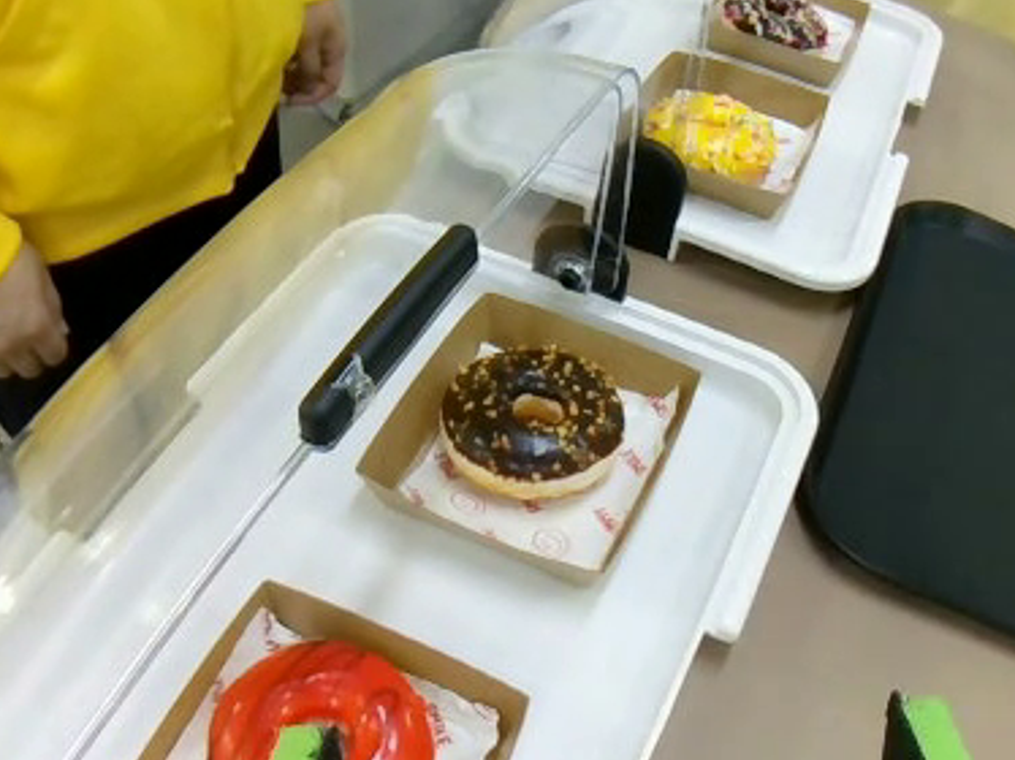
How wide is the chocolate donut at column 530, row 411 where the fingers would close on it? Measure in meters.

0.091 meters

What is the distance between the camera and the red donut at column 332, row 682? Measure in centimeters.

It's about 38.6 centimeters away.

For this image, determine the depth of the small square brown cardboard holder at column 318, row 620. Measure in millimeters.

Roughly 416 millimeters.

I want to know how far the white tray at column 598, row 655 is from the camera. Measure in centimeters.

44.6 centimeters.

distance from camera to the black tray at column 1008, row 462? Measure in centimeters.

54.0 centimeters from the camera.

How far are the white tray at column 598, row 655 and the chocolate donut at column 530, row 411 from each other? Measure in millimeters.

My estimate is 130 millimeters.

